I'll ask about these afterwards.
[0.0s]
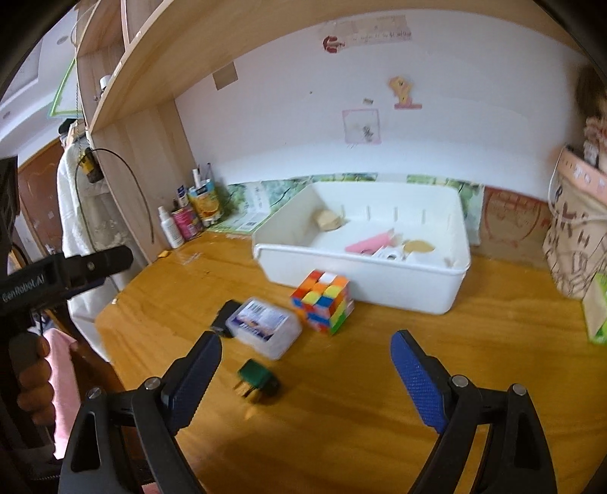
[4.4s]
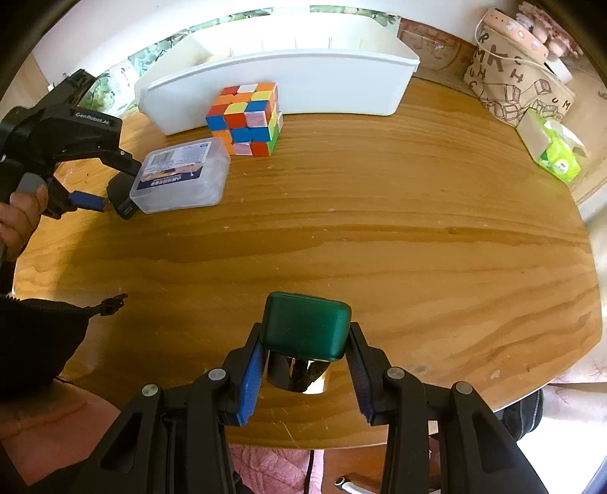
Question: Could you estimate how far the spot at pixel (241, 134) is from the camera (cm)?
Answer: 17.7 cm.

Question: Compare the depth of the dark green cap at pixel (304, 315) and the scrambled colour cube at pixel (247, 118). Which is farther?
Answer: The scrambled colour cube.

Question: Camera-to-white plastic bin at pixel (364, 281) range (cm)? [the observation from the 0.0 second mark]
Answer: 29.0 cm.

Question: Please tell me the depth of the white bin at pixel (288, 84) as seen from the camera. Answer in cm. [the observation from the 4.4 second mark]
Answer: 17.7 cm.

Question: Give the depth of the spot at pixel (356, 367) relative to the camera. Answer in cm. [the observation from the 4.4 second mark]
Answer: 8.6 cm.

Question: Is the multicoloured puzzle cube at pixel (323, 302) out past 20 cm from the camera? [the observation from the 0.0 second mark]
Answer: Yes.

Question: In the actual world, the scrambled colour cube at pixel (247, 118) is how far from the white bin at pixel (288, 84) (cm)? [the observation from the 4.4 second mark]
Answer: 6.9 cm.

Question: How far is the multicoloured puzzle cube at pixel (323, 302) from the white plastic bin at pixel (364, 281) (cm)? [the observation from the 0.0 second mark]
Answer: 6.3 cm.

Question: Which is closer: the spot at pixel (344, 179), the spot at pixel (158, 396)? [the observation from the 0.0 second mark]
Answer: The spot at pixel (158, 396).

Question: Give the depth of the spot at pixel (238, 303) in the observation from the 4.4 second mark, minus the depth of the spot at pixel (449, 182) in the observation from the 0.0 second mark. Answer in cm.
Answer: -19.2 cm.

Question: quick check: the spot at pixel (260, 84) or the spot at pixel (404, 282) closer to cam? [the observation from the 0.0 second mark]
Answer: The spot at pixel (404, 282).

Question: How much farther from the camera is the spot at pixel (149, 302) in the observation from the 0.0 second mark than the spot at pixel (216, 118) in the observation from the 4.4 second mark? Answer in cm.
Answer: 28.6 cm.

